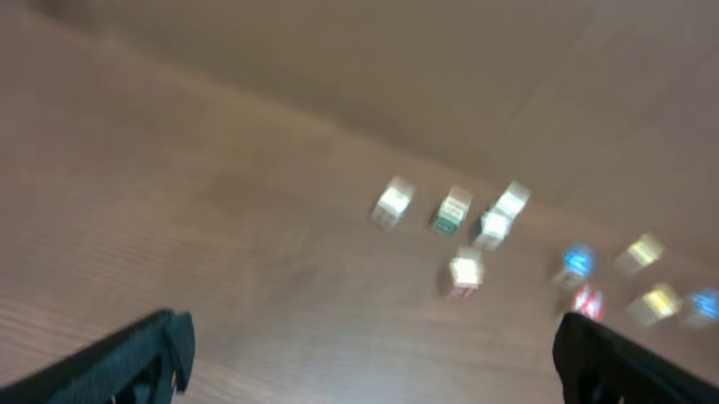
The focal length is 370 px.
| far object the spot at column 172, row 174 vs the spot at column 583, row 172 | the spot at column 583, row 172 |
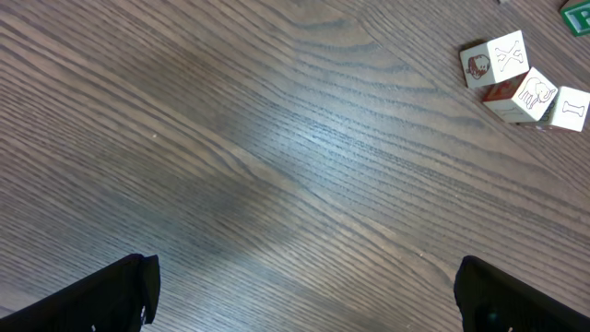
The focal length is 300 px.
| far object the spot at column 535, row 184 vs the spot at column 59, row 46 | the spot at column 535, row 184 |
